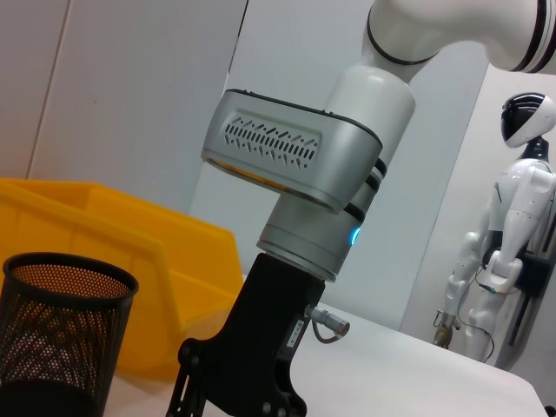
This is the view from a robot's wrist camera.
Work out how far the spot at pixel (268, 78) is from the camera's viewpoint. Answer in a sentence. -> It's 87.7 cm away.
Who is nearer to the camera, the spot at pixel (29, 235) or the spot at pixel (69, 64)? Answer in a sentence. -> The spot at pixel (29, 235) is the nearer one.
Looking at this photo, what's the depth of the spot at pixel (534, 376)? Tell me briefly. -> Somewhere near 187.6 cm.
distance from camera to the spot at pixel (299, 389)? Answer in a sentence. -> It's about 51.3 cm away.
